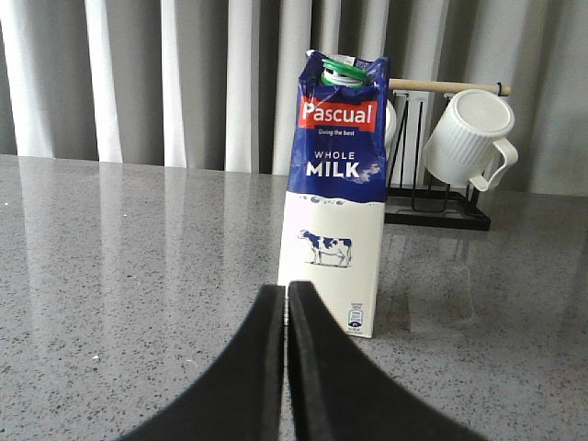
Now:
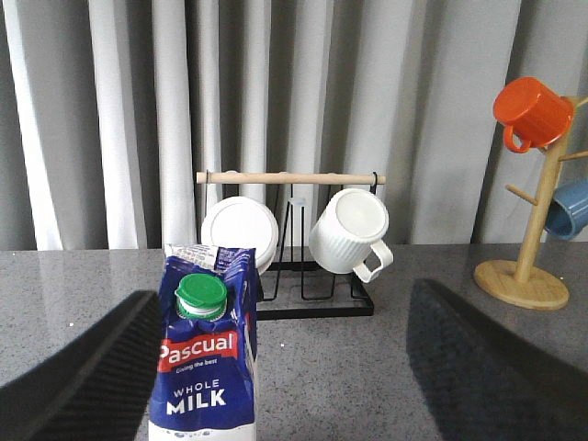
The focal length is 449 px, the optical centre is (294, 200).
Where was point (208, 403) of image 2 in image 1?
[343, 174]
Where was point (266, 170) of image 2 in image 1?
hidden
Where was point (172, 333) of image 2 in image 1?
[317, 93]
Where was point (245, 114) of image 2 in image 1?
[363, 40]
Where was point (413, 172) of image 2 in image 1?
[535, 115]
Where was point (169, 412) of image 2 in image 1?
[308, 174]
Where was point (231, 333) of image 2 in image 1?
[370, 105]
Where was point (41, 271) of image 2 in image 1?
[170, 177]
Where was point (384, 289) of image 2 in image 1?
[500, 218]
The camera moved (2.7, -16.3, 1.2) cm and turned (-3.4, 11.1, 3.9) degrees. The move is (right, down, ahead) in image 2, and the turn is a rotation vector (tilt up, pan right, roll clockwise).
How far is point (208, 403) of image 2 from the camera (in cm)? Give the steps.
Match in image 1: (343, 174)
Lens distortion: small
Without the rotation = (343, 174) rotated by (3.4, -11.1, -3.9) degrees = (253, 147)
Shift in y = 147 − 403 = -256 px
Pixels from centre = 147 − 200 = -53 px
Depth = (focal length × move down − pixels from centre × move ahead) ÷ shift = (449 × (-16.3) − (-53) × 1.2) ÷ (-256) = (-7318.7 − (-63.6)) ÷ (-256) = -7255.1 ÷ (-256) = 28.3 cm
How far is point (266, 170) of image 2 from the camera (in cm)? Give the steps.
Match in image 1: hidden, so can't triangulate
Depth by eye ≈ 74.2 cm
